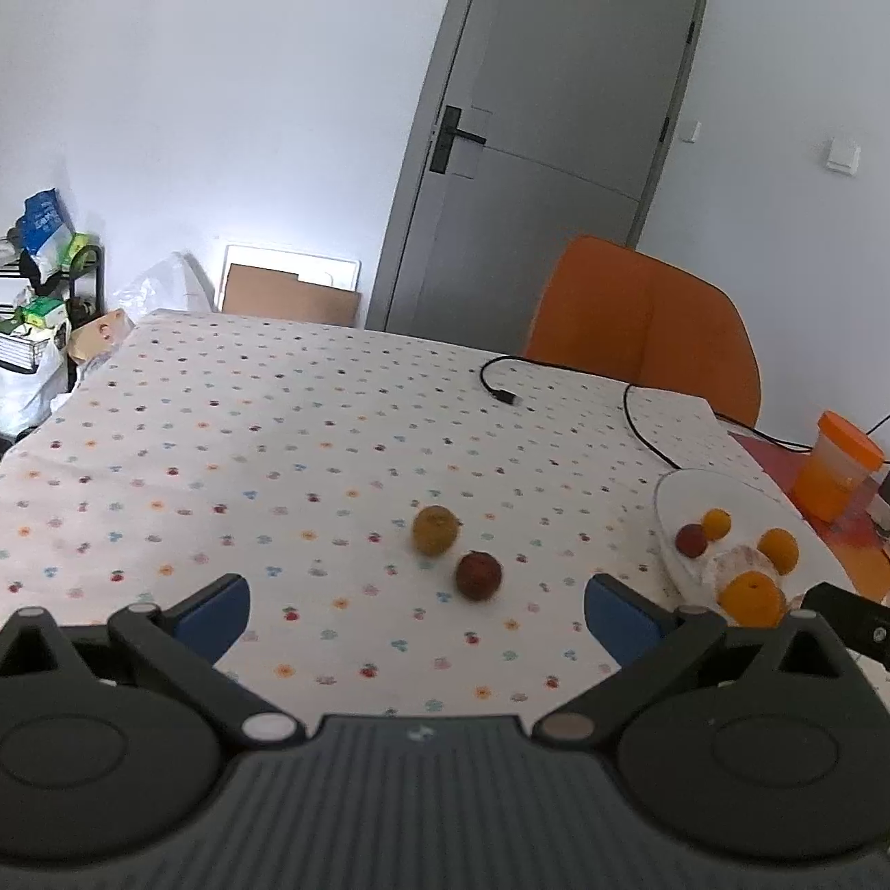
Taking max over x of the image's centre point and the plate near x=684, y=496, which would be picked, the object or the centre?

the object

Turned a quarter turn counterclockwise, would the yellow-brown fruit near x=433, y=526 sit above the orange-lidded jar in the picture?

no

Which half, top or bottom, does the orange-lidded jar occupy after the frame is given a three-quarter turn anticlockwise?

bottom

A laser rangefinder at the camera fires one pulse that strikes both the yellow-brown fruit near x=433, y=526 and the orange-lidded jar. Does the reflection off the yellow-brown fruit near x=433, y=526 come back earlier?

yes

Where would you grab the plate near x=684, y=496, its left or right side, to pull it in toward the middle of the image?

left

